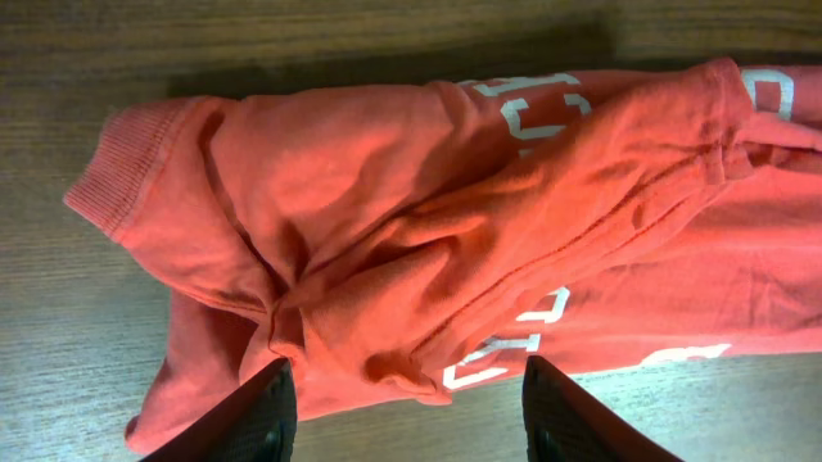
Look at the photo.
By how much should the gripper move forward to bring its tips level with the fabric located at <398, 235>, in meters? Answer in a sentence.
In the pointing direction, the distance still to close between the jaws and the fabric located at <398, 235> is 0.070 meters.
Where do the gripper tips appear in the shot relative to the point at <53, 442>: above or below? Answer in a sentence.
In the shot, the gripper tips are above the point at <53, 442>.
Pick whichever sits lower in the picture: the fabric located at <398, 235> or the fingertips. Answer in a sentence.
In the picture, the fingertips appear lower than the fabric located at <398, 235>.
